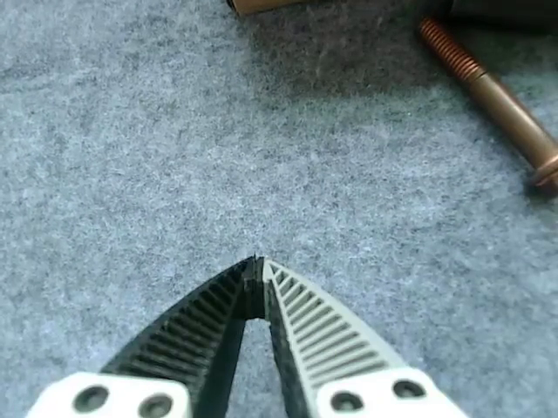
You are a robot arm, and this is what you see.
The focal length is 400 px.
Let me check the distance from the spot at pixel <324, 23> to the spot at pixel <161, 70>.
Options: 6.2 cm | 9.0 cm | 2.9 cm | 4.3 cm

6.2 cm

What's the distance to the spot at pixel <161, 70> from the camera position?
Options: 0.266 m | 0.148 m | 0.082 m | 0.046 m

0.148 m

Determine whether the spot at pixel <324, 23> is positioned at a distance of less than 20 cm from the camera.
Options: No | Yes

Yes

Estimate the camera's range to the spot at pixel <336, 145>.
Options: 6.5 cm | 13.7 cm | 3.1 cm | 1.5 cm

13.7 cm

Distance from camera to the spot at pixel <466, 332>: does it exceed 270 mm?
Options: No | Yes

No

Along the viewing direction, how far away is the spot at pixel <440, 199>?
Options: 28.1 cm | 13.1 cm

13.1 cm

